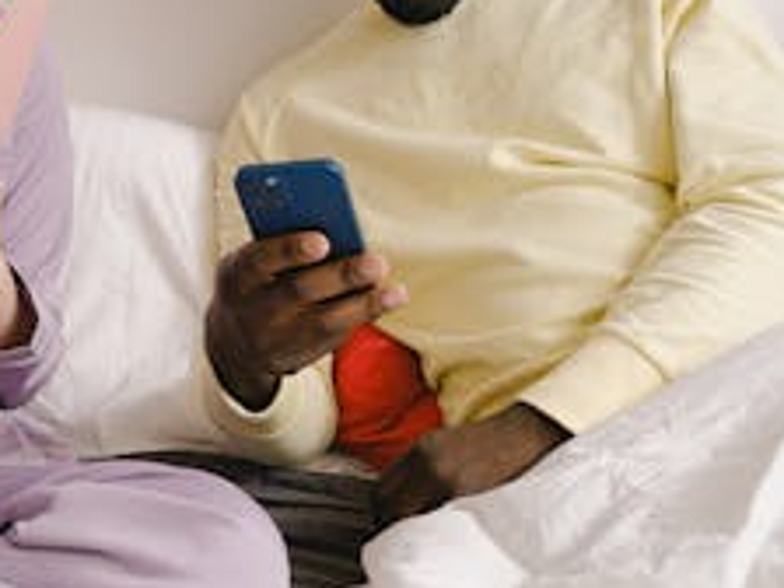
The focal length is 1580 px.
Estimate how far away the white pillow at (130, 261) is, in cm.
141.5
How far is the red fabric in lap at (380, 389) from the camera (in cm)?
135.5
